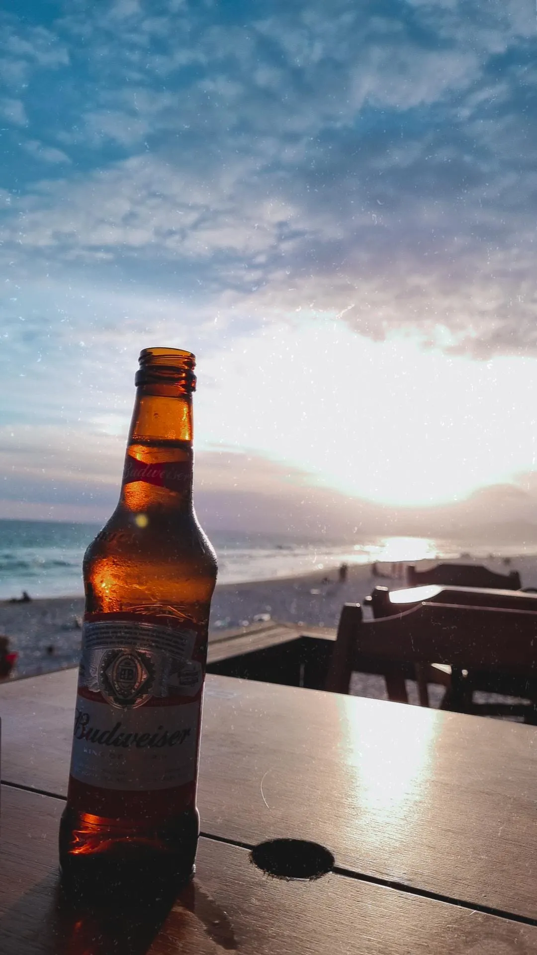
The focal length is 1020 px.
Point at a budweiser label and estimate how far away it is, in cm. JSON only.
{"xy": [137, 704], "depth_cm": 40.7}
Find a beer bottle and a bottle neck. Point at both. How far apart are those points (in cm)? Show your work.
Beer bottle: pixel (143, 653), depth ≈ 41.0 cm
Bottle neck: pixel (158, 452), depth ≈ 47.8 cm
Offset across the image ≈ 8.3 cm
Depth offset = 47.8 − 41.0 = 6.8 cm
Straight-line distance = √(offset across the image² + depth offset²) = √(8.3² + 6.8²) = 10.7 cm
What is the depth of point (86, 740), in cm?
41.1
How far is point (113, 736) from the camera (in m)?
0.405
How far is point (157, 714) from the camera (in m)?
0.408
